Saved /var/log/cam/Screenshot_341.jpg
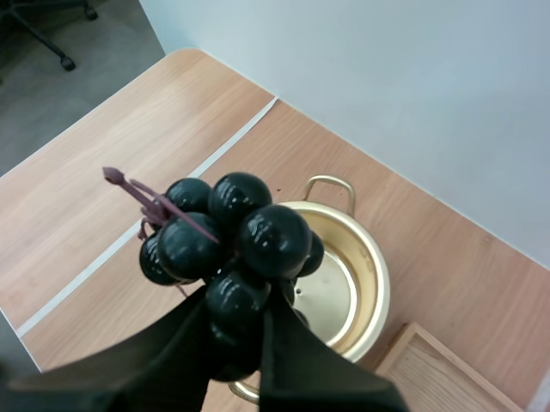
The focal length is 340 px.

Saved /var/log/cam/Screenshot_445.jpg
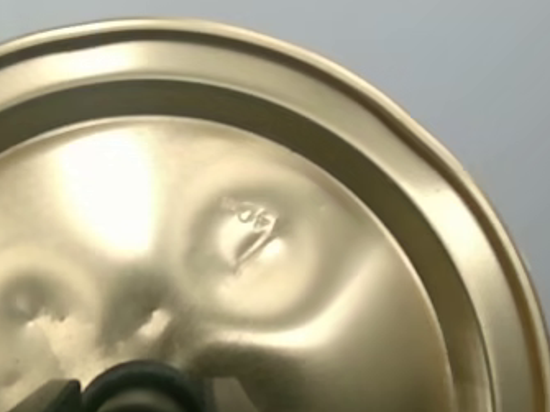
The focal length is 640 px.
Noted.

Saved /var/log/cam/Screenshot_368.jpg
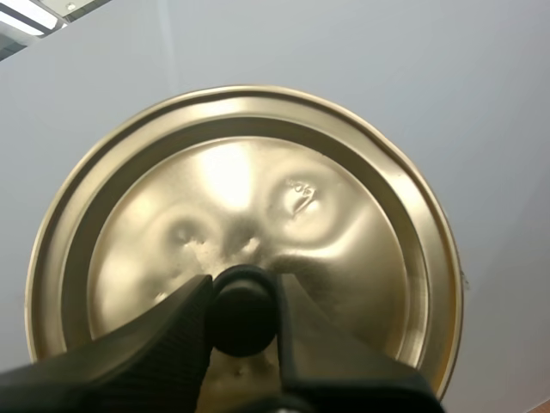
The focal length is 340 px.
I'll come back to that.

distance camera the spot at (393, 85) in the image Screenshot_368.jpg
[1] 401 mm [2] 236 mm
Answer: 1
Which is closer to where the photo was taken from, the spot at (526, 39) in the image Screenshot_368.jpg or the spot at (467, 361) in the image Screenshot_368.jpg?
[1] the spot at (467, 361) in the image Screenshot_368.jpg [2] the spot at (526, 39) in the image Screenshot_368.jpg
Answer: 2
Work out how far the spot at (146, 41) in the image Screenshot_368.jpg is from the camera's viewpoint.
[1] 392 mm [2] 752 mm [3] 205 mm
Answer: 1
